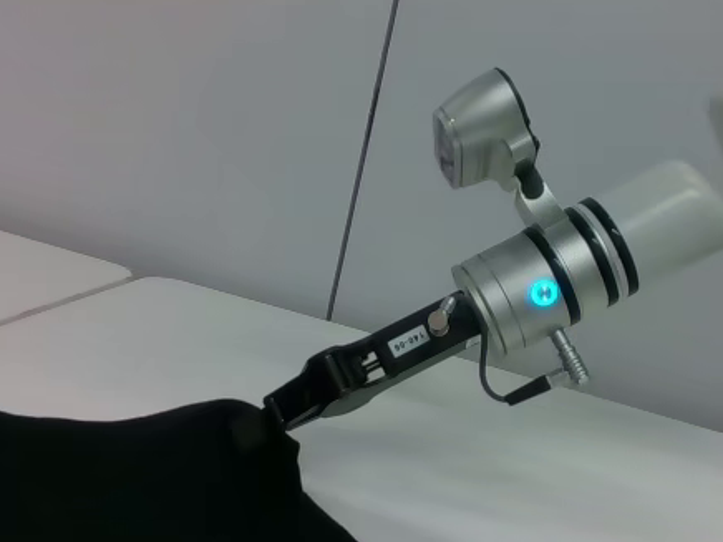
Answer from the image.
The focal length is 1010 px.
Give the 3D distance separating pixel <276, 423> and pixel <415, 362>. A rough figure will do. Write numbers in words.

eight centimetres

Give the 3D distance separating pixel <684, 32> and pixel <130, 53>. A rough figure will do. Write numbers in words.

forty-five centimetres

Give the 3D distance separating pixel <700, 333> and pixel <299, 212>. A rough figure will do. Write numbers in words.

thirty-five centimetres

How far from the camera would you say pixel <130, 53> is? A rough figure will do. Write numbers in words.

eighty-seven centimetres

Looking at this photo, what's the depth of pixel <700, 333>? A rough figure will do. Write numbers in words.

eighty-one centimetres

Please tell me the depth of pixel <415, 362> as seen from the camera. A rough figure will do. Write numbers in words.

fifty-two centimetres

